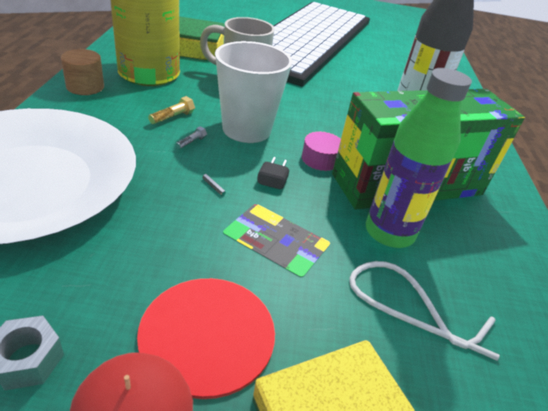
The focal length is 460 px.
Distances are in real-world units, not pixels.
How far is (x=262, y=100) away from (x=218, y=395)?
311mm

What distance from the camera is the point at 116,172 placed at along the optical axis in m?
0.44

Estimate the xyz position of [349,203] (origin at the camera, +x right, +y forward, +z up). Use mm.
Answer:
(79, 475, 2)

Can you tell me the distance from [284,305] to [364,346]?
0.249 ft

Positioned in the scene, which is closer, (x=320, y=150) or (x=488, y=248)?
(x=488, y=248)

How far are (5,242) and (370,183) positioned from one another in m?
0.32

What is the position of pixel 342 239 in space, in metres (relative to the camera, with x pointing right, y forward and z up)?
(0.064, 0.432, -0.032)

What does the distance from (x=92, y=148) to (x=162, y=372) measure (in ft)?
0.99

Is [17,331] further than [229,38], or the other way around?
[229,38]

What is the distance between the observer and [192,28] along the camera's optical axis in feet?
2.28

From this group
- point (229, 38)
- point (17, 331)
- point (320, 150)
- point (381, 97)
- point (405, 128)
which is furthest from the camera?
point (229, 38)

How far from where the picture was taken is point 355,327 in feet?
1.17

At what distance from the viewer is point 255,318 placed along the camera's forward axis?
347 mm

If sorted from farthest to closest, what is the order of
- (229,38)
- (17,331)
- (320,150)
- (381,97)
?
1. (229,38)
2. (320,150)
3. (381,97)
4. (17,331)

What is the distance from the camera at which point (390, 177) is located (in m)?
0.40

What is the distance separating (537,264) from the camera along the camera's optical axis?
43.9 cm

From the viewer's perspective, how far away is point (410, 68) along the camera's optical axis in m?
0.56

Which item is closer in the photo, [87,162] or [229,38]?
[87,162]

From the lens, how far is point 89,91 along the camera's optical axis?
0.57 metres

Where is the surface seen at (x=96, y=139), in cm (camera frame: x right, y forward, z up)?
(-18.6, 48.1, 7.0)

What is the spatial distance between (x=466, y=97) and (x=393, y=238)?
0.562 feet

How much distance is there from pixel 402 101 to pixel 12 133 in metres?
0.40

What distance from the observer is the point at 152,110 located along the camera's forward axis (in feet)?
1.86
